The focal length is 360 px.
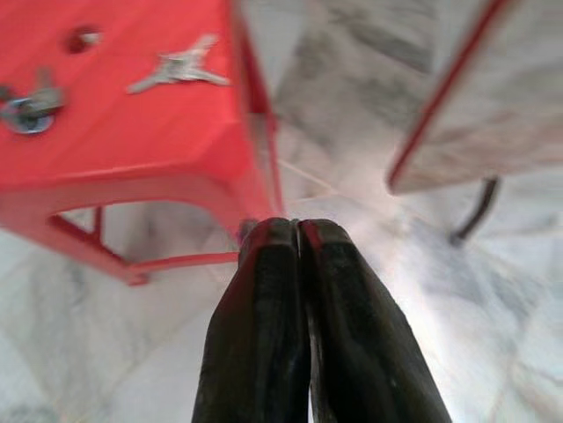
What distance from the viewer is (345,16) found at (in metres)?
0.847

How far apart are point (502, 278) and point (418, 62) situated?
0.500 m

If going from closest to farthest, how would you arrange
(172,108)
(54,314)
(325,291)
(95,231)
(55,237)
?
1. (325,291)
2. (172,108)
3. (55,237)
4. (95,231)
5. (54,314)

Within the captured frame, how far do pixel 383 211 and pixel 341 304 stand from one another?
67.8cm

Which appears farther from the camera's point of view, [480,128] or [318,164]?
[318,164]

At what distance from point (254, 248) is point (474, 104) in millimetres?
237

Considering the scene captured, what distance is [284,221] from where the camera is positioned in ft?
0.283

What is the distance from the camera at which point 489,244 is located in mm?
680

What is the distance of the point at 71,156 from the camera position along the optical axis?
26.6 cm

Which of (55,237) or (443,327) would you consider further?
(443,327)

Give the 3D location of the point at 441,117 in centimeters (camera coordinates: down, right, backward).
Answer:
(-7.2, 12.7, -28.0)

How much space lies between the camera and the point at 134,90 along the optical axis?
27.6 cm

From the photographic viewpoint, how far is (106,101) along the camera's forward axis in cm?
27.7

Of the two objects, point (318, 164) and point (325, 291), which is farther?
point (318, 164)

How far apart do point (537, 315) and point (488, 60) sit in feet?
2.017

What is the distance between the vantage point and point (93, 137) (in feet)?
0.882

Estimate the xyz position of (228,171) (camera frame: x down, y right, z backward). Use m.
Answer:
(-0.029, -0.041, -0.282)

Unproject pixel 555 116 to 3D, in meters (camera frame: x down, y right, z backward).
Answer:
(-0.075, 0.224, -0.288)

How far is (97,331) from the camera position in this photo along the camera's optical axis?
0.667 meters

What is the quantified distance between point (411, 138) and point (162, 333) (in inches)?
21.91

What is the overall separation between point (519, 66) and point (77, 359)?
0.771 metres

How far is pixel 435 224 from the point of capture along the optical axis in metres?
0.694

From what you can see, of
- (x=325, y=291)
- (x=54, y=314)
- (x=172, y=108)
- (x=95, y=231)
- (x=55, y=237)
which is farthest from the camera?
(x=54, y=314)
